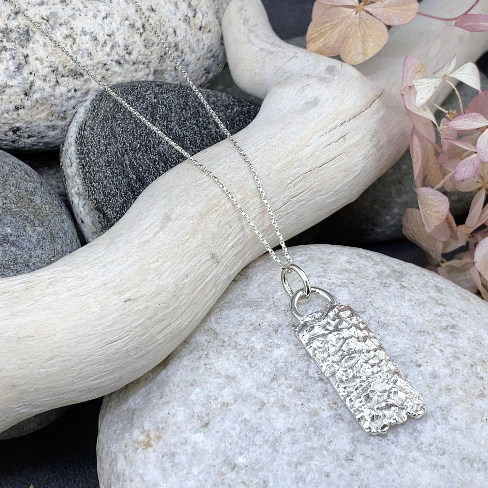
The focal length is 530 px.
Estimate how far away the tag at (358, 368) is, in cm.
10.8
